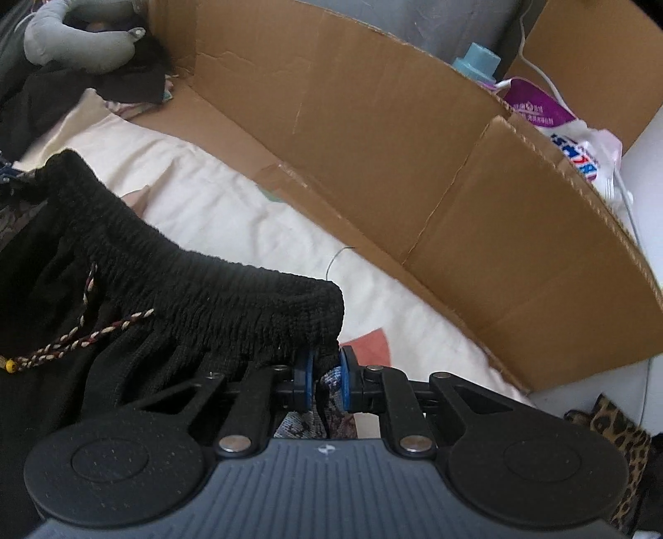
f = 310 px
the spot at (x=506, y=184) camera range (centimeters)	18.2
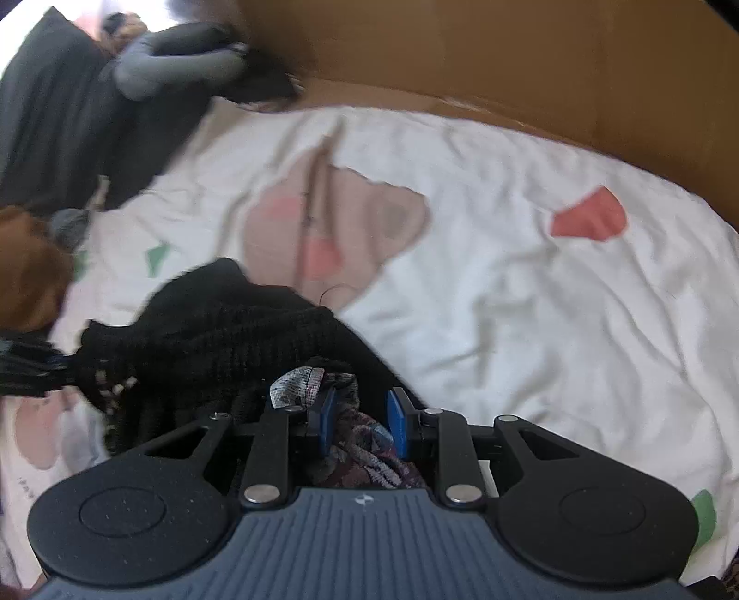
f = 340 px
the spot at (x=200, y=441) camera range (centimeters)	7.7
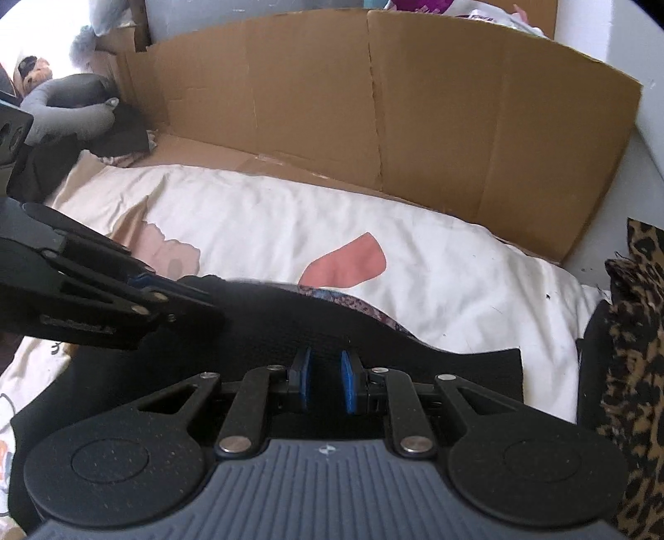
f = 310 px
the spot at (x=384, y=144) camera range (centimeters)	29.3
